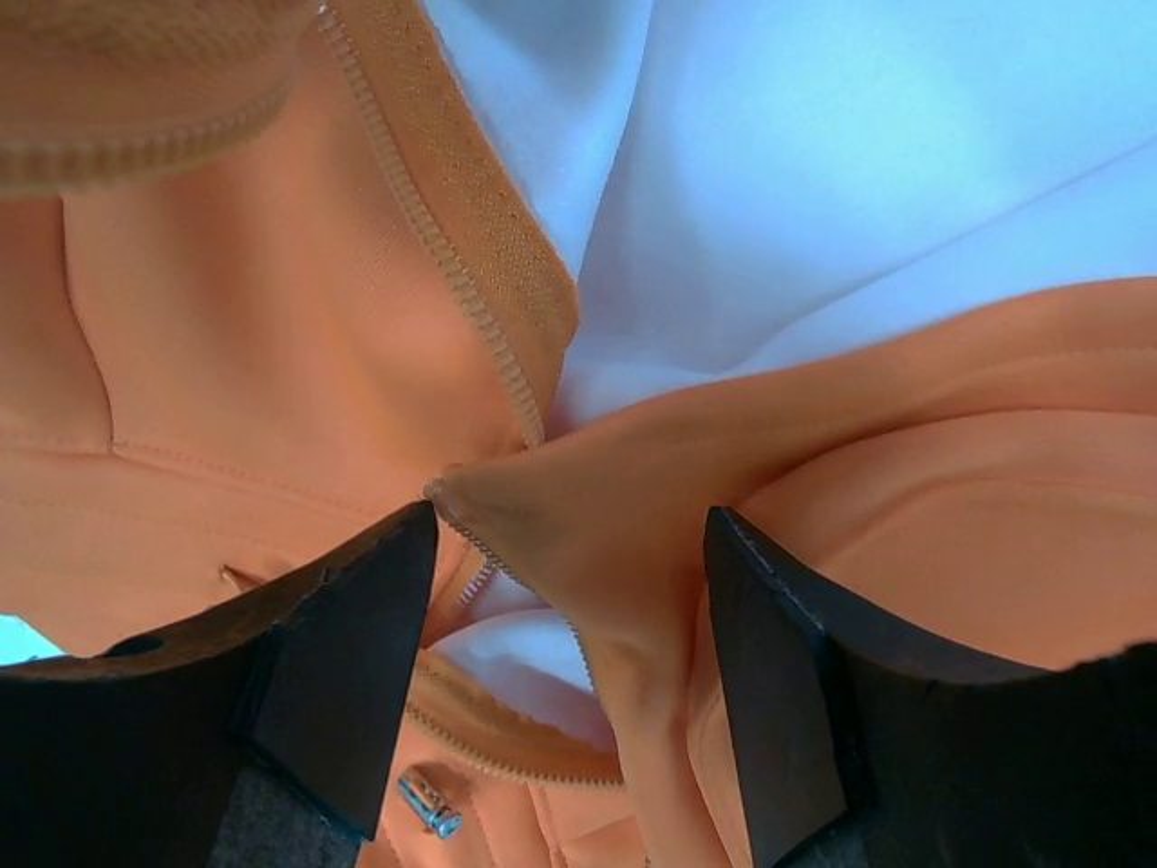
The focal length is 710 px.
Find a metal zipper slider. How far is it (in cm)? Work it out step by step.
Position in the image: (443, 821)
Edge pixels: (399, 777), (454, 832)
Size in pixels = √((454 - 399)² + (832 - 777)²) = 78 px
Real size ≈ 2.4 cm
Distance = focal length × real size / size in pixels = 710 × 2.4 / 78 = 21.8 cm
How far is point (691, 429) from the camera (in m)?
0.15
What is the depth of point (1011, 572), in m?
0.15
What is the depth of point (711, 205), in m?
0.15
